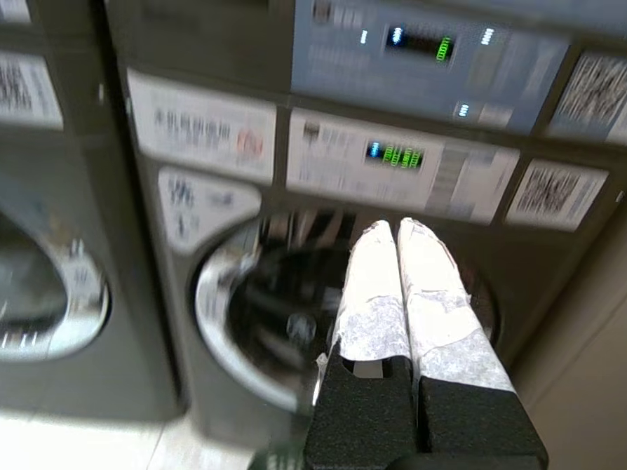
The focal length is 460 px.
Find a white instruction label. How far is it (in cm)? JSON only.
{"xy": [205, 128], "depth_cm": 56.9}
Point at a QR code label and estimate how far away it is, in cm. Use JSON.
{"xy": [560, 186], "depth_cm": 58.4}
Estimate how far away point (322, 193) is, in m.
0.612
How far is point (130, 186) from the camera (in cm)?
71.5
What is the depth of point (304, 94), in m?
0.521
